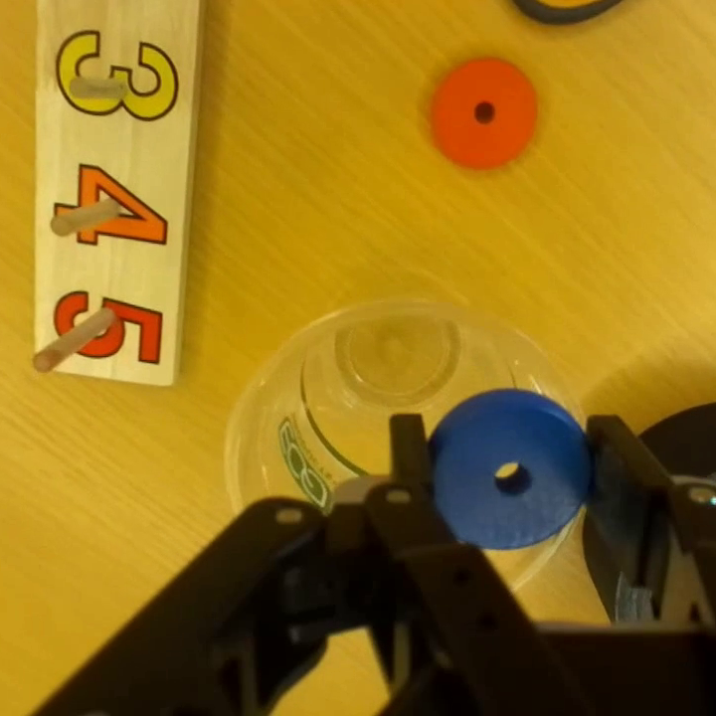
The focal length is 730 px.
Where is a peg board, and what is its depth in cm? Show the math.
Location: (134, 268)
Endpoints: (35, 191), (192, 193)
Size in the image = sqrt((192 - 35)**2 + (193 - 191)**2) = 157 px
True size ~ 5.5 cm
Depth = focal length * true size / size in the image = 730 * 5.5 / 157 = 25.6 cm
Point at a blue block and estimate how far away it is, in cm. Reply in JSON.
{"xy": [507, 518], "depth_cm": 16.3}
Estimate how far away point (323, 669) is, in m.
0.353
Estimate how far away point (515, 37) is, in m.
0.254
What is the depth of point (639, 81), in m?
0.259
